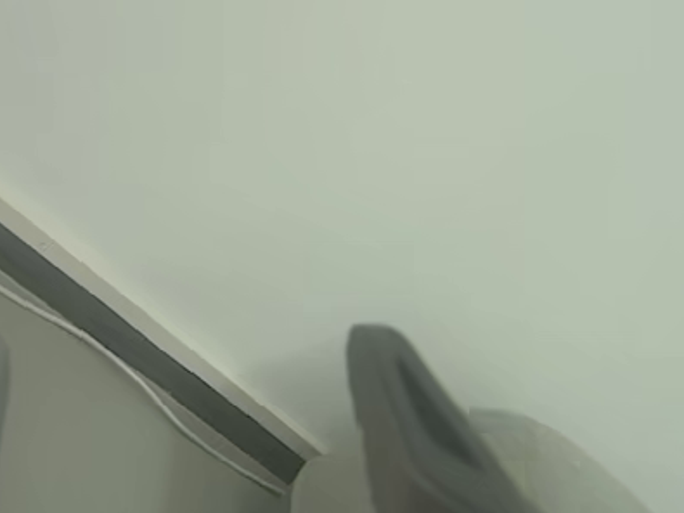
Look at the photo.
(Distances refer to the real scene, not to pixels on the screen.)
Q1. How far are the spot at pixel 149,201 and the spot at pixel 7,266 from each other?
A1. 15.9 cm

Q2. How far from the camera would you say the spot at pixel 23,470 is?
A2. 67.5 cm

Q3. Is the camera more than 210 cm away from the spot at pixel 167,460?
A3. no

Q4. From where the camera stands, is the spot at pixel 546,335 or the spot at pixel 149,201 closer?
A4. the spot at pixel 149,201

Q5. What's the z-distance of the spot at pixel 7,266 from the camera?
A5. 77.8 cm

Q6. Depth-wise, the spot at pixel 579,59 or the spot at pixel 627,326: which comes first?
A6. the spot at pixel 579,59

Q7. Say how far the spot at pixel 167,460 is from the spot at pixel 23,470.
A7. 19.3 cm

